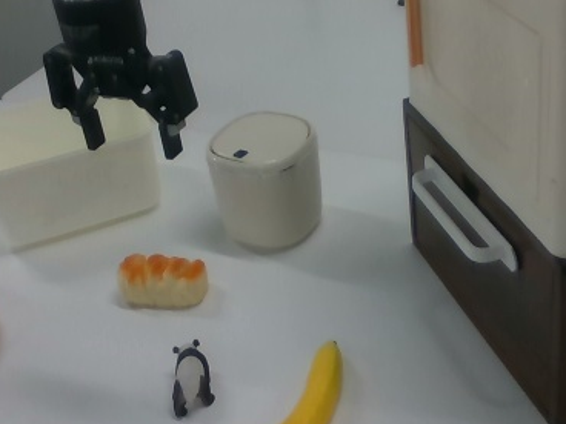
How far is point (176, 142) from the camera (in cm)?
86.7
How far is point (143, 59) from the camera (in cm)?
83.9
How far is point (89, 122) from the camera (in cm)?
90.8
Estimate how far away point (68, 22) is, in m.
0.81
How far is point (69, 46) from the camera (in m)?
0.82
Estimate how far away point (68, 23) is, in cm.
80.9
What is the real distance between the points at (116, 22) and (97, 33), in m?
0.02
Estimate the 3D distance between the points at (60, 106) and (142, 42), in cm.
12.4
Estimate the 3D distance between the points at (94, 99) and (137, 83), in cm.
7.8
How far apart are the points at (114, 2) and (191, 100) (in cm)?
11.3
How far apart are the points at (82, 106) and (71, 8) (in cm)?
11.8
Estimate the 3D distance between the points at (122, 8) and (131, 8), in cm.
1.1
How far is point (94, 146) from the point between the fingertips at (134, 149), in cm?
4.4
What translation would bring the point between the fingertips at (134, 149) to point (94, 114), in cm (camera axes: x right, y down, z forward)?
-4.0, -3.5, 0.7
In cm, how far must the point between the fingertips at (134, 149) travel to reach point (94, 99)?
6.2
